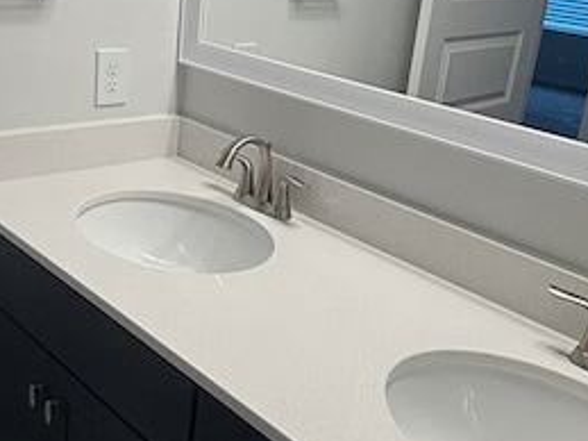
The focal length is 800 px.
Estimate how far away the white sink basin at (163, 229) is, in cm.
162.0
